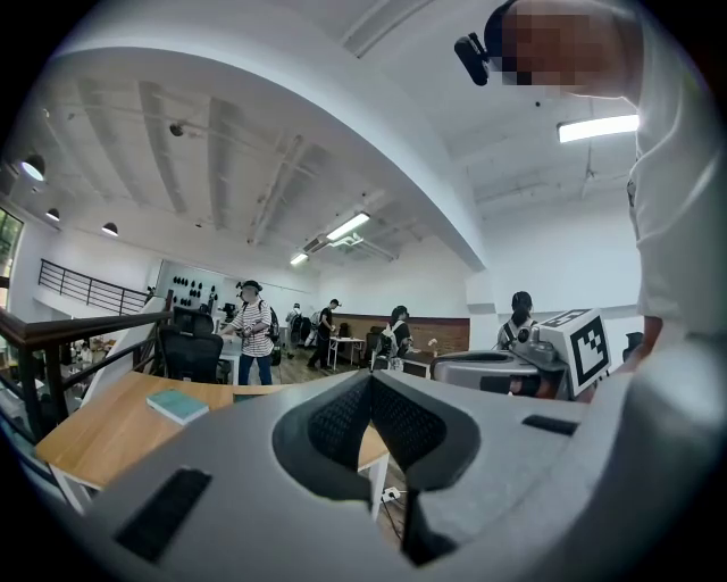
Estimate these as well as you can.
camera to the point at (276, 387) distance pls The point at (276, 387) sits about 950 millimeters away.
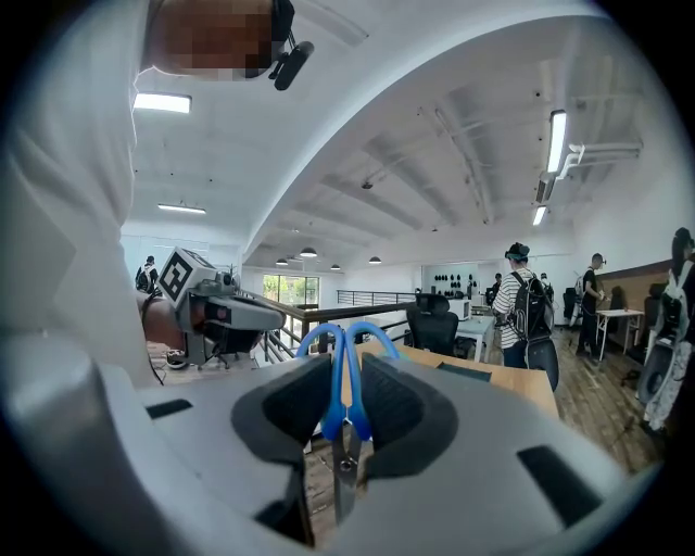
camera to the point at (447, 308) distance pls The point at (447, 308) sits about 1237 millimeters away.
